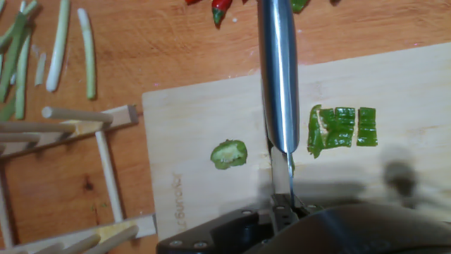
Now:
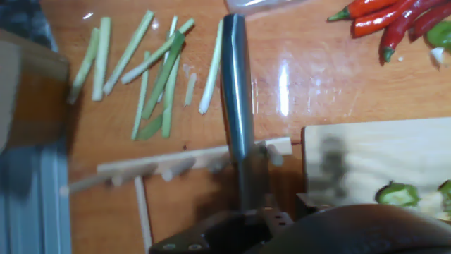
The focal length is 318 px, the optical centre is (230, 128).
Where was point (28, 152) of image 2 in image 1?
out of view
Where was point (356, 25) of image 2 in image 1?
out of view
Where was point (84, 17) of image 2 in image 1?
out of view
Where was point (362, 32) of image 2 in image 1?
out of view
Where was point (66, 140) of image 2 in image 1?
out of view
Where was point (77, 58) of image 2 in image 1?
out of view
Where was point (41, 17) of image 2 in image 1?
out of view
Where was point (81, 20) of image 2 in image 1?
out of view
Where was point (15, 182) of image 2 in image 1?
out of view
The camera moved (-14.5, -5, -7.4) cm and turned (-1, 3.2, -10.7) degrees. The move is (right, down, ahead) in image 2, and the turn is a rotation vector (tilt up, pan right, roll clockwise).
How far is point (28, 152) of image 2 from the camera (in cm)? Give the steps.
Same point in image 1: out of view, so can't triangulate
Estimated depth ≈ 43.6 cm
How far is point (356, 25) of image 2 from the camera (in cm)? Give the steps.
Same point in image 1: out of view, so can't triangulate
Estimated depth ≈ 38.8 cm
